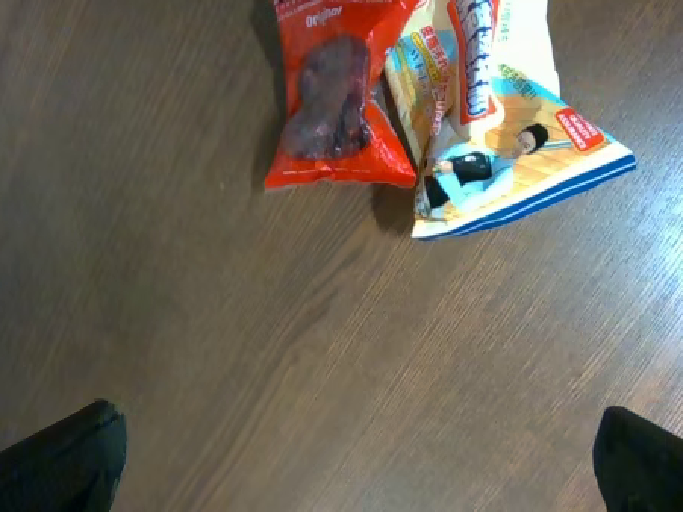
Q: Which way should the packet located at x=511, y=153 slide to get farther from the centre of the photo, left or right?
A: right
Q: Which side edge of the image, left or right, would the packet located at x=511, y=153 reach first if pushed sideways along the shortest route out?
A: right
